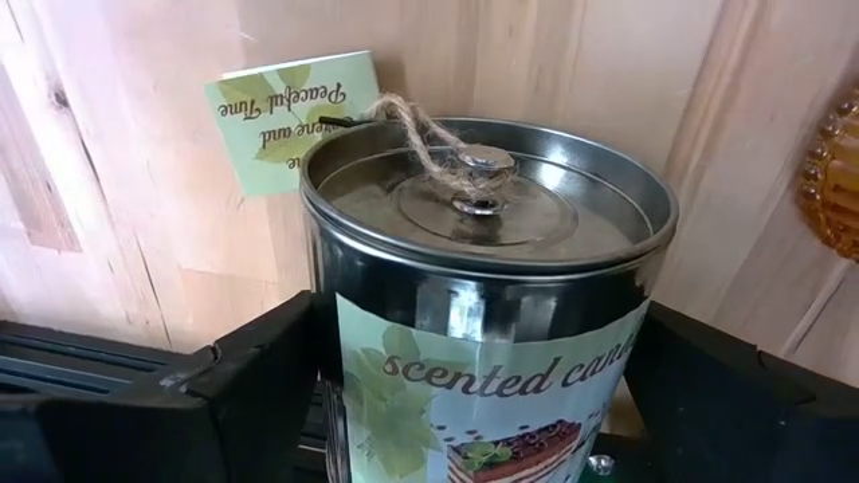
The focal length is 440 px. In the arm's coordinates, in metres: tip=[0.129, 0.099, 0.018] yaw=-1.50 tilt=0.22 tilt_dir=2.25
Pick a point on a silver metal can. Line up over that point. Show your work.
Silver metal can: at (481, 295)
Spot straight below the gripper: (473, 321)
Offset right in the image ≈ 0.004 m
Offset up in the image ≈ 0.029 m
Image right, in the arm's axes = (cos(yaw), sin(yaw)) = (cos(-1.50), sin(-1.50)) = (0.071, -0.997)
Image up, in the arm's axes = (-sin(yaw), cos(yaw)) = (0.997, 0.071)
Move = offset right × image right + offset up × image up = 0.004 × (0.071, -0.997) + 0.029 × (0.997, 0.071) = (0.029, -0.002) m
New position = tip + move = (0.129, 0.099) + (0.029, -0.002) = (0.158, 0.097) m
Distance to move = √(0.029² + (-0.002)²) = 0.029 m
Lined up to begin with (within 0.02 m)? 0.029 ≥ 0.02, so no
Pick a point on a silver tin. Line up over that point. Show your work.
Silver tin: at (541, 269)
Spot straight below the gripper: (473, 321)
Offset right in the image ≈ 0.012 m
Offset up in the image ≈ 0.034 m
Image right, in the arm's axes = (cos(yaw), sin(yaw)) = (cos(-1.50), sin(-1.50)) = (0.071, -0.997)
Image up, in the arm's axes = (-sin(yaw), cos(yaw)) = (0.997, 0.071)
Move = offset right × image right + offset up × image up = 0.012 × (0.071, -0.997) + 0.034 × (0.997, 0.071) = (0.035, -0.010) m
New position = tip + move = (0.129, 0.099) + (0.035, -0.010) = (0.164, 0.089) m
Distance to move = √(0.035² + (-0.010)²) = 0.036 m
Lined up to begin with (within 0.02 m)? 0.036 ≥ 0.02, so no
